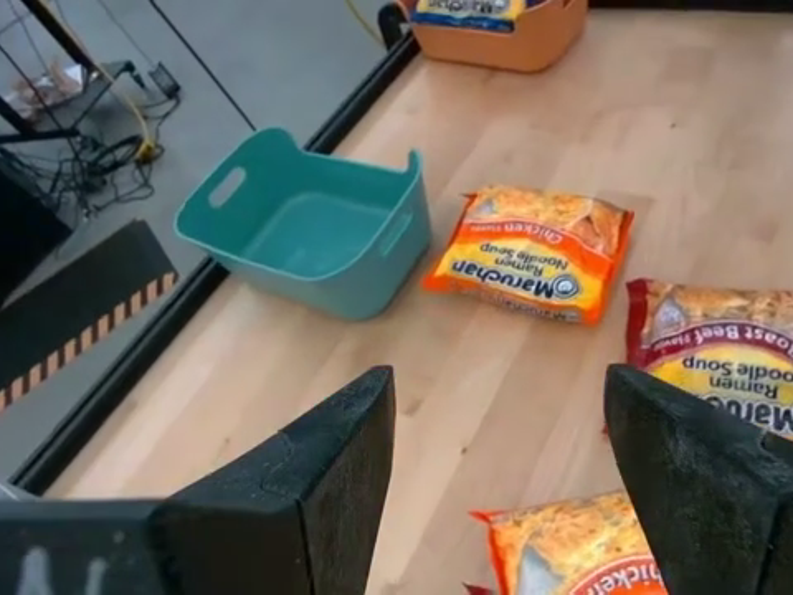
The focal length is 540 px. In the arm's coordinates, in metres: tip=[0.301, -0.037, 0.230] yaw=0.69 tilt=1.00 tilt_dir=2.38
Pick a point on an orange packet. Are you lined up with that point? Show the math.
Orange packet: pixel (574, 554)
Spot straight below the gripper: (554, 576)
Offset right in the picture ≈ 0.012 m
Offset up in the picture ≈ 0.010 m
Picture right, in the arm's axes = (cos(yaw), sin(yaw)) = (cos(0.69), sin(0.69)) = (0.771, 0.637)
Picture up, in the arm's axes = (-sin(yaw), cos(yaw)) = (-0.637, 0.771)
Move = offset right · picture right + offset up · picture up = 0.012 · (0.771, 0.637) + 0.010 · (-0.637, 0.771) = (0.003, 0.015) m
Target = tip + move = (0.301, -0.037) + (0.003, 0.015) = (0.304, -0.022) m
Length of the move = √(0.003² + 0.015²) = 0.015 m
Lined up (within 0.02 m)? 0.015 < 0.02, so yes
